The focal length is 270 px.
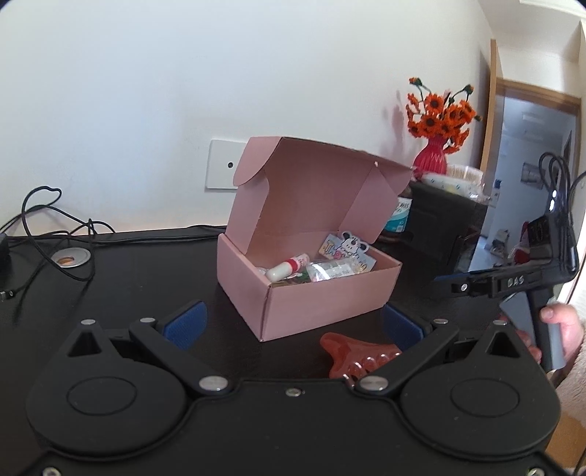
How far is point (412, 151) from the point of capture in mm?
884

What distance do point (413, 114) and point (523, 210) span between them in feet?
12.721

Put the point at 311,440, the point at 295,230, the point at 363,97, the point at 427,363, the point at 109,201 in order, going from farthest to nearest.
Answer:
the point at 363,97 → the point at 109,201 → the point at 295,230 → the point at 427,363 → the point at 311,440

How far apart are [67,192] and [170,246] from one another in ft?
0.662

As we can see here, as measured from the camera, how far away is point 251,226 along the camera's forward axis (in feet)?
0.762

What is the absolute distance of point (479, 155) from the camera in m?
1.364

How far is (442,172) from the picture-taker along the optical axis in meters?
0.710

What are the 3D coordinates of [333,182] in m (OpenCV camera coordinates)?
(0.046, -0.065, 0.306)

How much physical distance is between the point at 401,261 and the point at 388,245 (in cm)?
8.5

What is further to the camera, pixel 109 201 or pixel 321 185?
pixel 109 201

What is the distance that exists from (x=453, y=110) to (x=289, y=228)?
62.8 cm

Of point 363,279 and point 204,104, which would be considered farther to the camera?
point 204,104

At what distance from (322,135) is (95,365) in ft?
2.072

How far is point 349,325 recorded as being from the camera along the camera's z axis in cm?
26.8

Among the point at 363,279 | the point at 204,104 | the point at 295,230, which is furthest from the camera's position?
the point at 204,104

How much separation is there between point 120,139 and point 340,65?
518mm

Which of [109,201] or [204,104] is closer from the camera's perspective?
[109,201]

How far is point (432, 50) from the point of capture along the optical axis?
2.575ft

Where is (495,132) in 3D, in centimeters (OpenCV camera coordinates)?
(133.0, -70.4, 133.3)

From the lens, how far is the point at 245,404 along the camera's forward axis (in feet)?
0.165

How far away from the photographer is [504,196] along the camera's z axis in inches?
128.72

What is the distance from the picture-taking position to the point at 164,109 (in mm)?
378

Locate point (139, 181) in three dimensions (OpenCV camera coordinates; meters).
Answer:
(-0.254, -0.097, 0.393)
